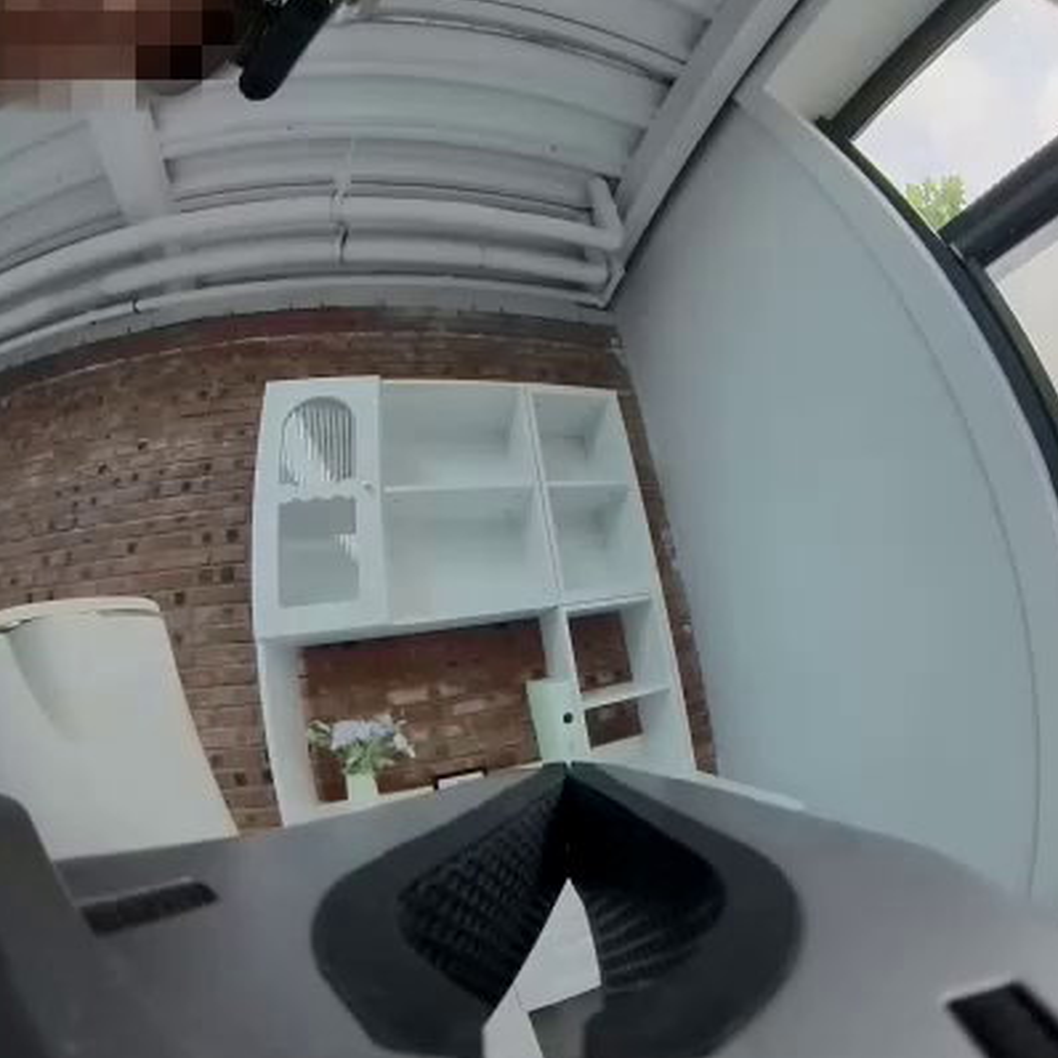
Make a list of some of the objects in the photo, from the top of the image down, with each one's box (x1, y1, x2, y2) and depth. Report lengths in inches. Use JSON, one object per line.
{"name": "white shelf cabinet", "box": [253, 377, 694, 819], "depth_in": 34.9}
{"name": "flower bouquet", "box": [308, 715, 415, 800], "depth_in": 30.9}

